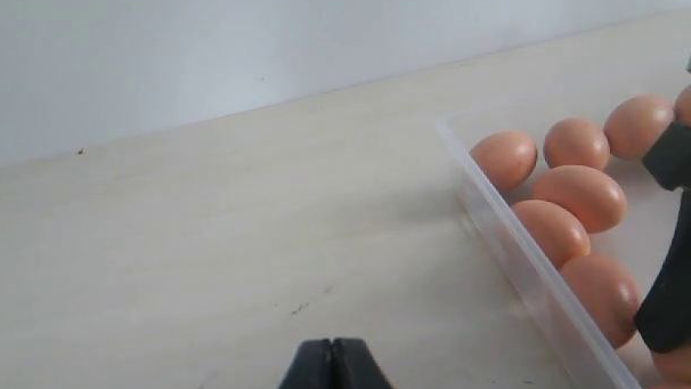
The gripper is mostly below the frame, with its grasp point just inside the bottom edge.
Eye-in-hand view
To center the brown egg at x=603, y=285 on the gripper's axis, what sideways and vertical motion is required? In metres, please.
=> 0.14 m right / 0.05 m down.
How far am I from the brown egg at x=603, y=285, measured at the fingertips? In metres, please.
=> 0.21 m.
